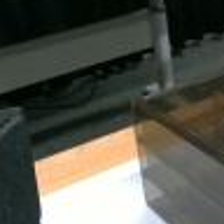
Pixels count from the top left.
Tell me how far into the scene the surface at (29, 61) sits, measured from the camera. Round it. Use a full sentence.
In this image, the depth of the surface at (29, 61) is roughly 1.8 m.
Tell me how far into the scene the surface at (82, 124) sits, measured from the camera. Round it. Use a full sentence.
In this image, the depth of the surface at (82, 124) is roughly 2.1 m.
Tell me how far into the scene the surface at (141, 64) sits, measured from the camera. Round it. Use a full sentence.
In this image, the depth of the surface at (141, 64) is roughly 2.7 m.
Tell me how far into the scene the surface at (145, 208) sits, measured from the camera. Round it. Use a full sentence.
In this image, the depth of the surface at (145, 208) is roughly 0.5 m.
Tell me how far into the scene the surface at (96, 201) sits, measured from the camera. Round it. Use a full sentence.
In this image, the depth of the surface at (96, 201) is roughly 0.5 m.
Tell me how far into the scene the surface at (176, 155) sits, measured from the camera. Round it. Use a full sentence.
In this image, the depth of the surface at (176, 155) is roughly 0.4 m.
